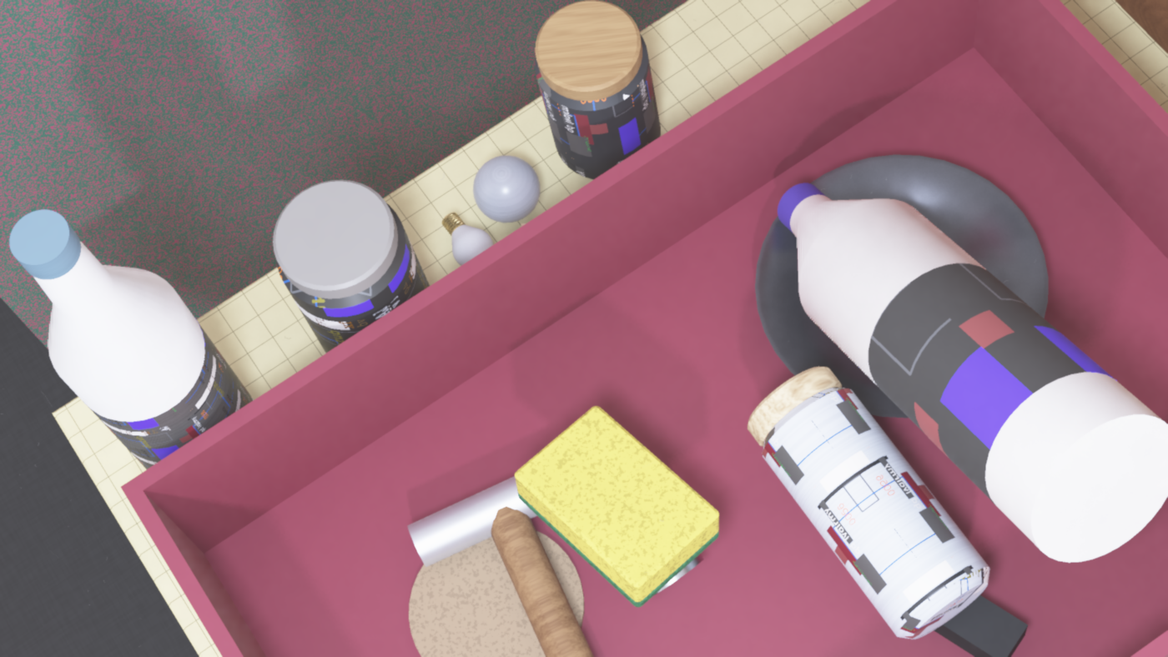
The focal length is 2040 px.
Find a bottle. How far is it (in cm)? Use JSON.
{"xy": [980, 373], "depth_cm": 104.0}
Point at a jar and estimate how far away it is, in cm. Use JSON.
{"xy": [868, 503], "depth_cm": 110.9}
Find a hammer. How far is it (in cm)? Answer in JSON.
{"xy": [517, 557], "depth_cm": 118.1}
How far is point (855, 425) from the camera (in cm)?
112.9
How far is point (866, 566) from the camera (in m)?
1.109
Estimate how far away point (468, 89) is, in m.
1.709
